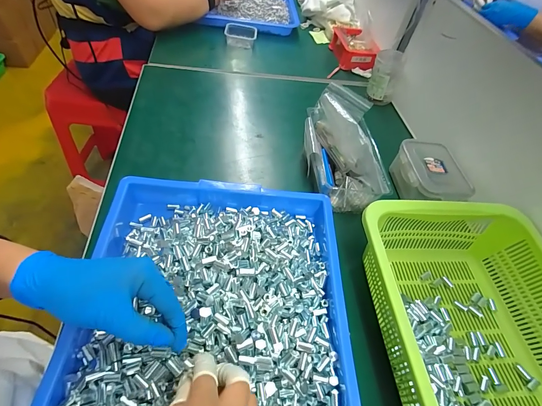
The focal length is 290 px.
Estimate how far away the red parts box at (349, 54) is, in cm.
78.4
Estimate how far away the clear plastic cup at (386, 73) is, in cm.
66.3
